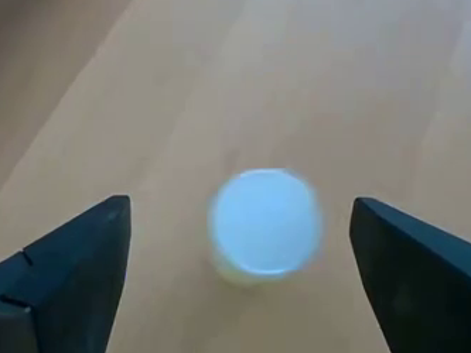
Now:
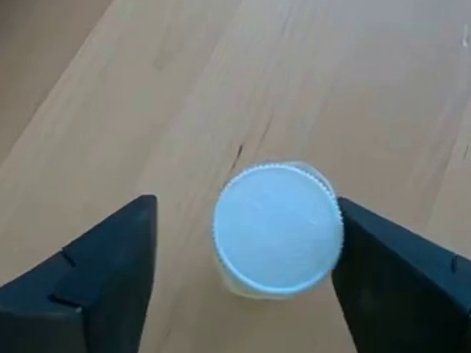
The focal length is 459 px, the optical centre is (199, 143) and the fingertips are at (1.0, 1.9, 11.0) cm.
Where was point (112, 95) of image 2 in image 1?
[116, 105]
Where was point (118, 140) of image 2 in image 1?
[120, 146]
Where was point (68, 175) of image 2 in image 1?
[74, 178]
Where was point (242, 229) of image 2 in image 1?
[241, 224]
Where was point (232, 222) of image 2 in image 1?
[231, 219]
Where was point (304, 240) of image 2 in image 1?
[291, 229]
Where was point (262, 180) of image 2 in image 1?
[253, 182]
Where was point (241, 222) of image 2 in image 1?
[240, 219]
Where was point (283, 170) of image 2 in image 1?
[275, 171]
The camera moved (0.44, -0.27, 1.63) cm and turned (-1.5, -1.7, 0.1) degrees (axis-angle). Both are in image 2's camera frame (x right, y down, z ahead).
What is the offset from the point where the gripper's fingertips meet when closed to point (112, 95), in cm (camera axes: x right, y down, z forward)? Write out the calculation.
Same point in image 1: (116, 105)
Lens distortion: small
Without the rotation = (116, 105) rotated by (1.5, 1.7, -0.1) degrees = (130, 93)
Parallax in x = 130 - 112 = 18 px
Pixels from centre = 130 - 199 = -69 px
Depth = (focal length * move right - pixels from centre * move ahead) / parallax = (459 * 0.44 - (-69) * 1.63) / 18 = (201.96 - (-112.47)) / 18 = 314.43 / 18 = 17.5 cm
Right of the camera = (x - centre x) * depth / focal length = (112 - 199) * 17.5 / 459 = -3.3 cm
Down from the camera = (y - centre y) * depth / focal length = (95 - 143) * 17.5 / 459 = -1.8 cm
Offset = (right, down, depth) - fingertips = (-3.3, -1.8, 17.5) - (1.0, 1.9, 11.0) = (-4.3, -3.7, 6.5) cm
Between the fingers? no
